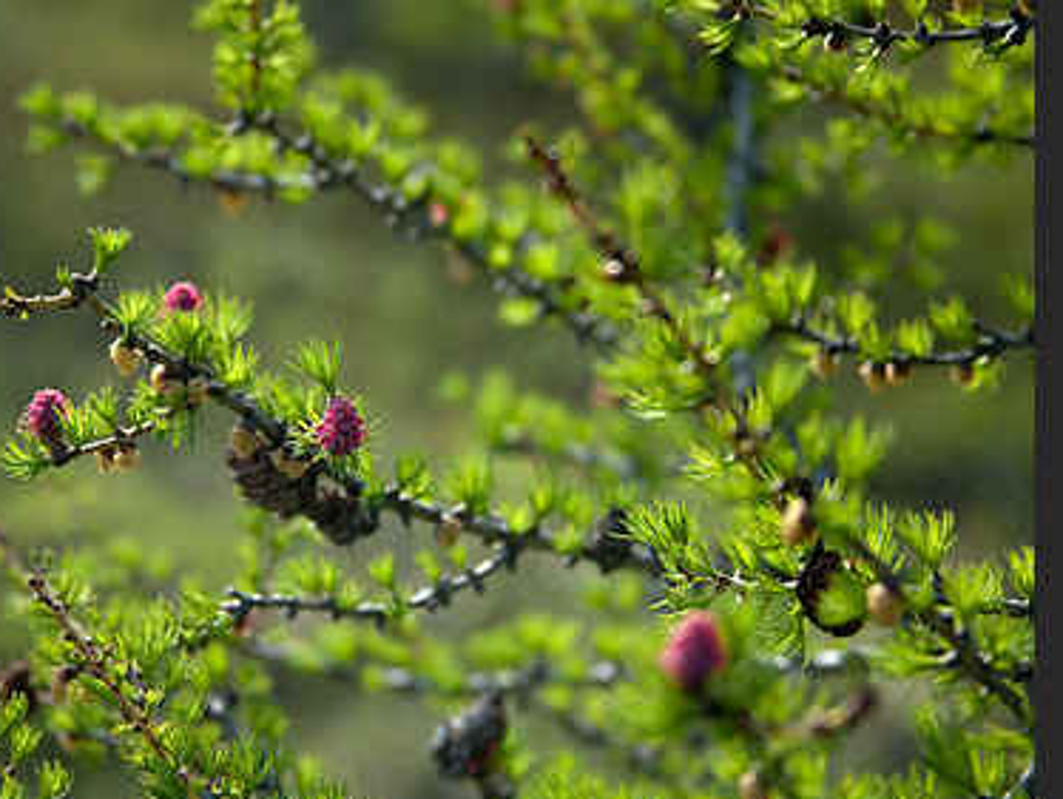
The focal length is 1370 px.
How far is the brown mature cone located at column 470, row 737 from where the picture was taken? I'd estimate 39.1 cm.
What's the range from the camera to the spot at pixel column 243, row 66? It's about 44.1 cm away.
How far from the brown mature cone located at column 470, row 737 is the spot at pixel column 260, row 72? It's about 22.0 cm.
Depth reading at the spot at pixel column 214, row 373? 34.0 cm.
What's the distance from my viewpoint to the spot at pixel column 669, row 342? The camera is 33.3 cm from the spot at pixel column 669, row 342.
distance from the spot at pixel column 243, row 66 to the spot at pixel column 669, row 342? It's about 18.6 cm.
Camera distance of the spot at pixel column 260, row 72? Approximately 44.4 cm.
